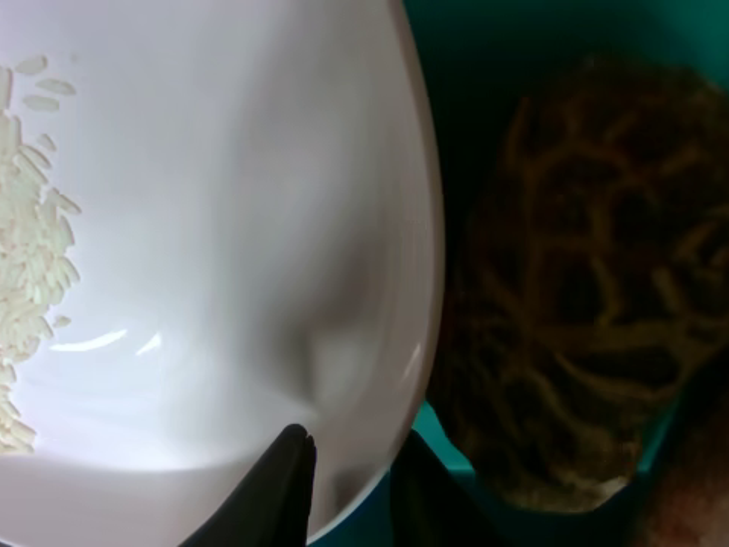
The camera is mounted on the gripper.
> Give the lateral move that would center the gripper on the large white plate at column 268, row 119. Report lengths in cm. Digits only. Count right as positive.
-1.3
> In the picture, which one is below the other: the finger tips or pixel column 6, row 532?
pixel column 6, row 532
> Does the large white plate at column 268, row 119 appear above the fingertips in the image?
yes
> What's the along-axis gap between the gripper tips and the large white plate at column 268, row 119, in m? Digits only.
0.016
